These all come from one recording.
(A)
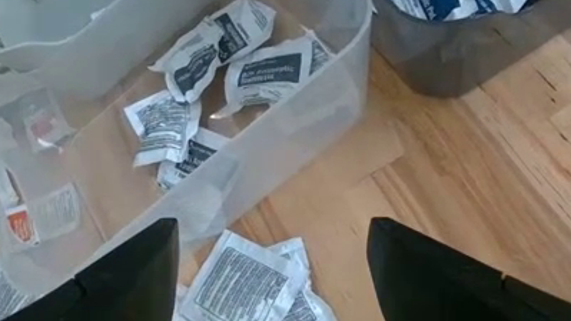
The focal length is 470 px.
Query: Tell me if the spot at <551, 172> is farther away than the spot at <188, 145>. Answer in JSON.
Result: {"estimate": false}
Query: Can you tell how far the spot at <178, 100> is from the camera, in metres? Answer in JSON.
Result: {"estimate_m": 0.272}
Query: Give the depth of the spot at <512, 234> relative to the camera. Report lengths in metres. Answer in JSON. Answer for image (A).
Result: {"estimate_m": 0.220}
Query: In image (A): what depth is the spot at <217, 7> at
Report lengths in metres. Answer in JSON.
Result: {"estimate_m": 0.297}
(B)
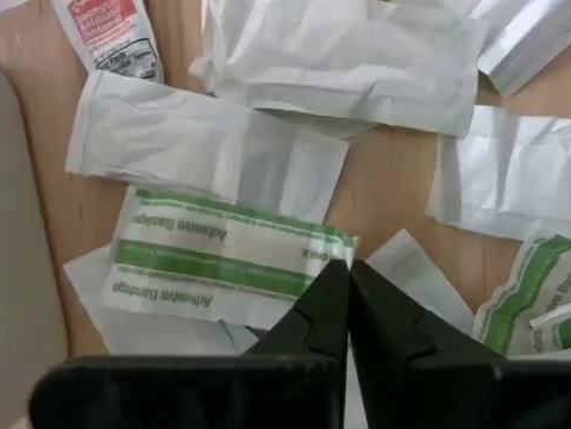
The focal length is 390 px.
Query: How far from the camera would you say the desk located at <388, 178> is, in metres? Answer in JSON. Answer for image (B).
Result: {"estimate_m": 0.109}
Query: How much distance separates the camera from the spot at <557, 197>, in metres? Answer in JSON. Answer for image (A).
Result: {"estimate_m": 0.221}
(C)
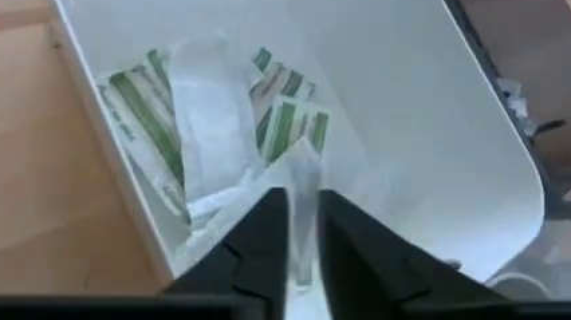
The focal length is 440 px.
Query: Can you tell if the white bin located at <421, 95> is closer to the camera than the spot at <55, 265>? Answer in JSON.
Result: {"estimate": false}
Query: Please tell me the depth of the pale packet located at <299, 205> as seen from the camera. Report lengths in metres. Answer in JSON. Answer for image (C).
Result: {"estimate_m": 0.203}
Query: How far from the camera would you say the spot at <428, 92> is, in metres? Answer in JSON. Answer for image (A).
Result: {"estimate_m": 0.246}
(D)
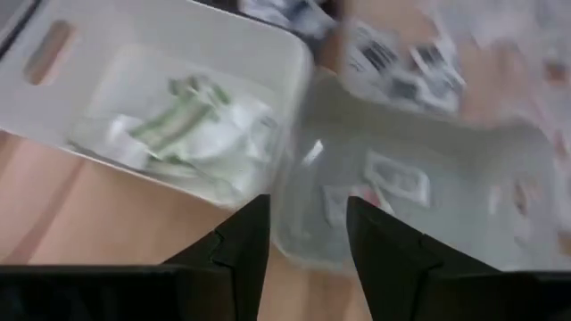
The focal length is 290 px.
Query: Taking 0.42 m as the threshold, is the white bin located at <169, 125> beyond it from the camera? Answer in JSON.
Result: {"estimate": false}
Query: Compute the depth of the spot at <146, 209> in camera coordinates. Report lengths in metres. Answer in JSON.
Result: {"estimate_m": 0.253}
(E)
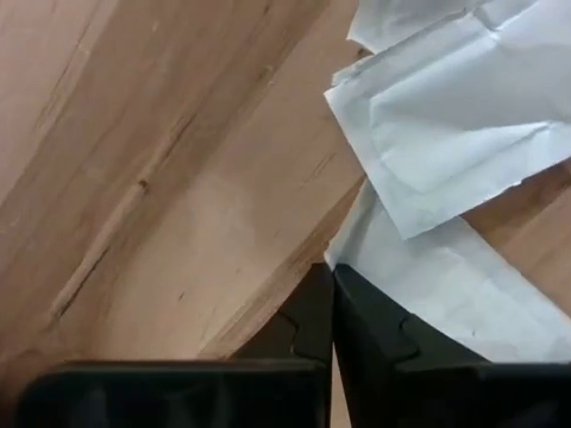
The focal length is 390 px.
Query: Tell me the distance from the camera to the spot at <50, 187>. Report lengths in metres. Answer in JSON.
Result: {"estimate_m": 0.095}
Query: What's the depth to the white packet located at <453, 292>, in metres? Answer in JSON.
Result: {"estimate_m": 0.103}
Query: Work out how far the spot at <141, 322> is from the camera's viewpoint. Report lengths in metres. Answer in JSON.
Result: {"estimate_m": 0.111}
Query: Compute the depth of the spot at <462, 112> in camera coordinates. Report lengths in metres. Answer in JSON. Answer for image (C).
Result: {"estimate_m": 0.182}
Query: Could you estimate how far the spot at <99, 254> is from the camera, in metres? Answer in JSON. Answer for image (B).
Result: {"estimate_m": 0.130}
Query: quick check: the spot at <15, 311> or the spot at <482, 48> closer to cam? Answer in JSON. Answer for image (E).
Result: {"estimate": "spot at <482, 48>"}
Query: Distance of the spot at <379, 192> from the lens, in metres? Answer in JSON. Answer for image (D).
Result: {"estimate_m": 0.270}
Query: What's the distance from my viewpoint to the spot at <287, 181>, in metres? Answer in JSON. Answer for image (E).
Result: {"estimate_m": 0.092}
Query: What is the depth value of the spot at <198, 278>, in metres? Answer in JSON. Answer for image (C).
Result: {"estimate_m": 0.063}
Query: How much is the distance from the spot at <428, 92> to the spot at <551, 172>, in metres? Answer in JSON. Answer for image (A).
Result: {"estimate_m": 0.067}
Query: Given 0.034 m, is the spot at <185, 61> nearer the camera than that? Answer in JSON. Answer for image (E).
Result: {"estimate": false}
